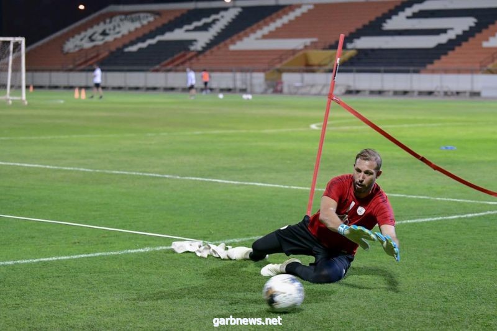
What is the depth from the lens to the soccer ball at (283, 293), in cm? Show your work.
Edge pixels: (262, 293), (304, 293)
Real span across the line of sight ≈ 30.5 cm
Apparent span = 304 - 262 = 42 px
Focal length ≈ 890 px
Depth = focal length * real span / apparent span = 890 * 30.5 / 42 = 646.3 cm
